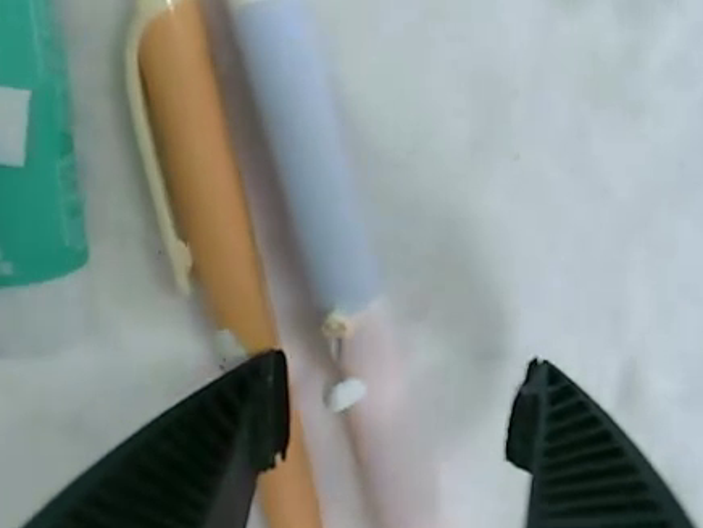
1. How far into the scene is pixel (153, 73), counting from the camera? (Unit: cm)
11.9 centimetres
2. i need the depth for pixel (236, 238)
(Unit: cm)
13.0 centimetres
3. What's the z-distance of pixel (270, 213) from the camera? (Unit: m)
0.133 metres
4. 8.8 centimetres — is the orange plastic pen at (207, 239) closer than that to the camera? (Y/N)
N
